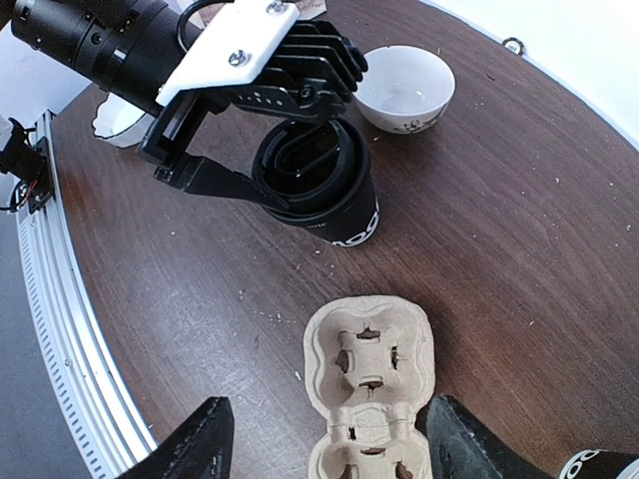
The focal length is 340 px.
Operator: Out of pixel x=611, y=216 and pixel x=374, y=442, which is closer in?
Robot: pixel x=374, y=442
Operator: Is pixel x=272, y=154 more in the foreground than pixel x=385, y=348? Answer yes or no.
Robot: Yes.
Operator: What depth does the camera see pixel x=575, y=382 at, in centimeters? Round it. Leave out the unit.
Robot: 25
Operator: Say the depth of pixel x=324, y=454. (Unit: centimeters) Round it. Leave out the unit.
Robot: 24
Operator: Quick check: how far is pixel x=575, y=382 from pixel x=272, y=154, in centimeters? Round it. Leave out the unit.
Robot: 35
